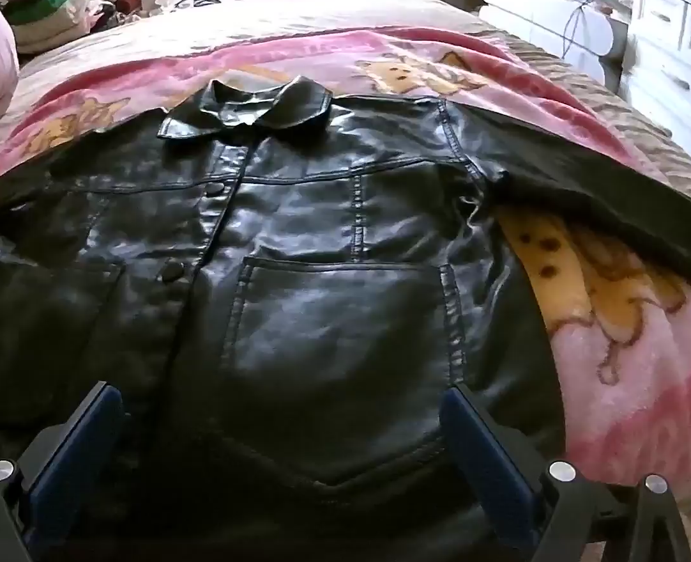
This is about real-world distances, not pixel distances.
* **pixel (129, 153)–pixel (38, 383) distance:** 29.4 centimetres
* **sensor-to-pixel (129, 153) distance:** 37.6 centimetres
* **Euclidean distance pixel (301, 126) to pixel (482, 334):** 28.4 centimetres
* **nearer item, pixel (38, 383) vs pixel (301, 126):** pixel (38, 383)
* **Euclidean pixel (197, 546)–pixel (42, 523):** 11.3 centimetres
* **nearer item, pixel (482, 334) vs pixel (42, 523):** pixel (42, 523)
* **which farther pixel (255, 397) vs pixel (197, 546):** pixel (255, 397)
